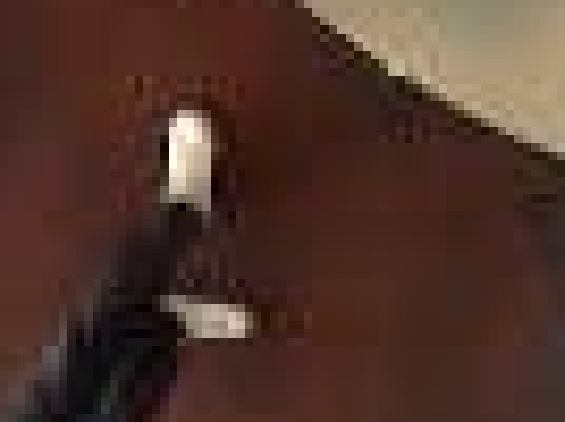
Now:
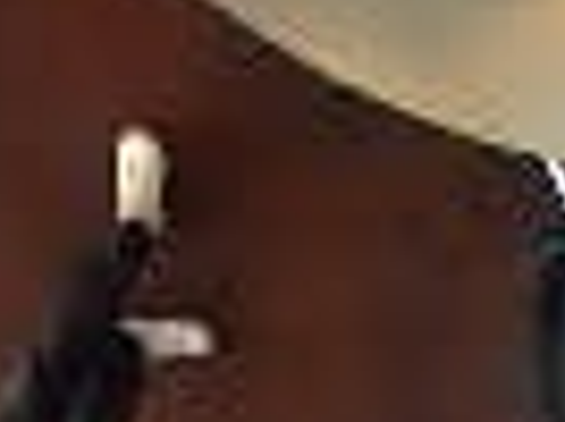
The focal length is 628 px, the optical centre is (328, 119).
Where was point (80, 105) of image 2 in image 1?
[136, 83]
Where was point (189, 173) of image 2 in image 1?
[241, 158]
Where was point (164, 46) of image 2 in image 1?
[224, 31]
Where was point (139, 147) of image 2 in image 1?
[191, 128]
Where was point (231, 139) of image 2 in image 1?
[286, 128]
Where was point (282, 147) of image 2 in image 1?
[334, 137]
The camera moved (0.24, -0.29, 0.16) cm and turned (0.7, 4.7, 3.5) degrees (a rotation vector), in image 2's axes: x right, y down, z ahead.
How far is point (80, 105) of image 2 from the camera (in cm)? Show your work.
In image 1: (136, 83)
Lens distortion: too large to triangulate
Depth by eye ≈ 130.2 cm
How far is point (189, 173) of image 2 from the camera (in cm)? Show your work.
In image 1: (241, 158)
Lens distortion: small
With the camera's turn undone = (241, 158) rotated by (-0.7, -4.7, -3.5) degrees = (191, 173)
Shift in x = 191 - 189 = 2 px, too small to triangulate
Depth by eye ≈ 133.0 cm
